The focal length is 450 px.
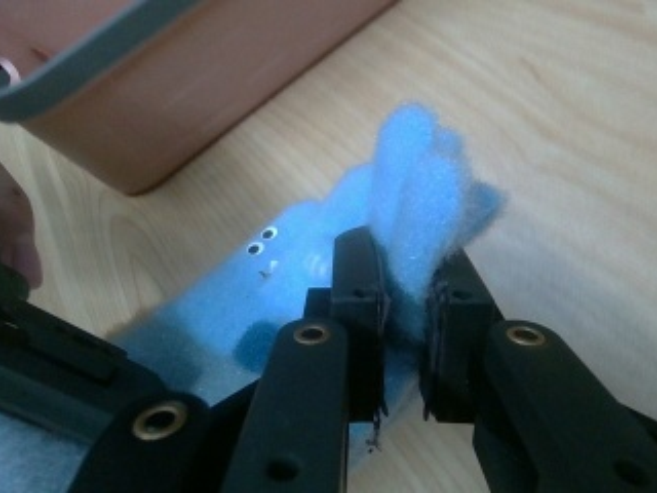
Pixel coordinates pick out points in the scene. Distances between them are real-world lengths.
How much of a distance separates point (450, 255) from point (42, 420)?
80mm

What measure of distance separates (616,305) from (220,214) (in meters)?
0.189

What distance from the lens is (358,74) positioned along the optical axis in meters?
0.263

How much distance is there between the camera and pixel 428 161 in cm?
8.7

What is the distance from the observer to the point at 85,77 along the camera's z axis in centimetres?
20.8

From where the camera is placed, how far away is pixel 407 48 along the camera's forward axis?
0.259m

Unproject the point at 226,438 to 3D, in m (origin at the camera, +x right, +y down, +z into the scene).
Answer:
(-0.014, 0.026, 0.062)

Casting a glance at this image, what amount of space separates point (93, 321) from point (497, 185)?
0.703 ft

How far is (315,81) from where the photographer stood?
273 mm

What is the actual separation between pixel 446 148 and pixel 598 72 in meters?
0.169

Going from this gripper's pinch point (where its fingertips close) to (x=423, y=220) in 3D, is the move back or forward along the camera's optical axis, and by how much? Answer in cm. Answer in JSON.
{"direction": "back", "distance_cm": 2.6}

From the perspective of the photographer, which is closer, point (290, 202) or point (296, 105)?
point (290, 202)

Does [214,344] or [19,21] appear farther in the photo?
[19,21]

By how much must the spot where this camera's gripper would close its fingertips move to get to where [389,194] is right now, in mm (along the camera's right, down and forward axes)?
(-1, -18, -17)

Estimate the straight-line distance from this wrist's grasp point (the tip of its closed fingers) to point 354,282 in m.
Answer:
0.032

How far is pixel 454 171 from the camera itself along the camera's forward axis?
8.4 centimetres

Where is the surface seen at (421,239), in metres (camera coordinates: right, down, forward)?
(0.018, -0.001, 0.086)

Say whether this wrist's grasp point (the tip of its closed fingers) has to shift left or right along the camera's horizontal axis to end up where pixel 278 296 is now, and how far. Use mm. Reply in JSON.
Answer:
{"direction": "left", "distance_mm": 27}

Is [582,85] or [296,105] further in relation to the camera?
[296,105]

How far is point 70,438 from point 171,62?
0.654 ft

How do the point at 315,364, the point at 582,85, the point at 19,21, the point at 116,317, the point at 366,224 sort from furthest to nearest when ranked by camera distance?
the point at 19,21 → the point at 116,317 → the point at 582,85 → the point at 366,224 → the point at 315,364

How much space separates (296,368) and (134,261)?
0.213 metres

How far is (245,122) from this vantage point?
0.277 m

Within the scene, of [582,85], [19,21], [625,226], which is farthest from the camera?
[19,21]

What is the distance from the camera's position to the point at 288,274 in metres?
0.125

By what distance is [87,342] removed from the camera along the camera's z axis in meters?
0.088

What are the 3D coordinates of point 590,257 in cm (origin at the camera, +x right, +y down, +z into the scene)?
(10.1, 0.4, 16.6)
